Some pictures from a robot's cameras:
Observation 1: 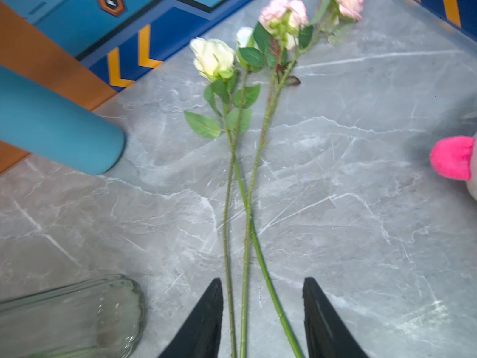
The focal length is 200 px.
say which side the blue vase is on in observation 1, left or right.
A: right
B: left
B
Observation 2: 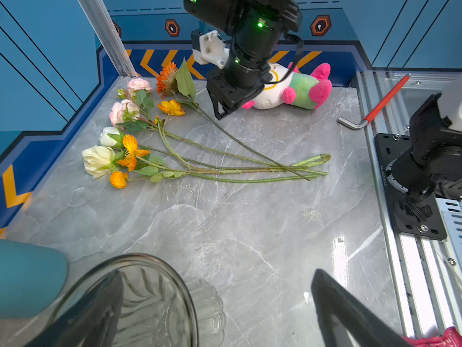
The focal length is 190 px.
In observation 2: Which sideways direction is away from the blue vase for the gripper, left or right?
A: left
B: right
B
